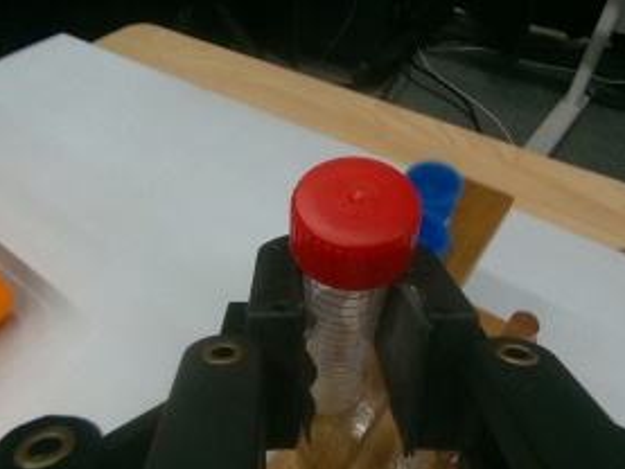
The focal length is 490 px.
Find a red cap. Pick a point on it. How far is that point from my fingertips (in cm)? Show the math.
Where the fingertips would meet: at (331, 280), depth: about 11.2 cm
Red cap: at (355, 204), depth: about 7.4 cm
Forward = object depth - fingertip depth = 7.4 - 11.2 = -3.8 cm
Right of the fingertips: about 0.1 cm
Down from the fingertips: about -1.4 cm
Distance = sqrt(forward^2 + right^2 + down^2) = sqrt((-3.8)^2 + 0.1^2 + (-1.4)^2) = 4.1 cm
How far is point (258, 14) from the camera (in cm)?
148.5
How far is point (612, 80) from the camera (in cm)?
157.3
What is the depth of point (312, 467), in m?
0.121
